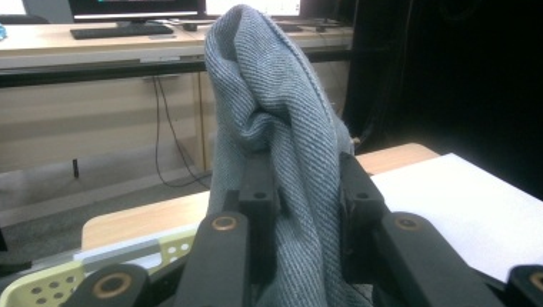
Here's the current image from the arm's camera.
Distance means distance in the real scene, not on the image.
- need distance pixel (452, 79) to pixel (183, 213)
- 1.324 metres
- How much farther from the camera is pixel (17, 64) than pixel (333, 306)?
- 1.033 metres
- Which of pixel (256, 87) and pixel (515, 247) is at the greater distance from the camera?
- pixel (515, 247)
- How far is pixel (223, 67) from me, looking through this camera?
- 0.098 metres
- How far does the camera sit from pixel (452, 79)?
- 1.359 metres
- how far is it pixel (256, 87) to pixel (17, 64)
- 1.411 metres
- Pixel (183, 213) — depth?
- 0.538 metres
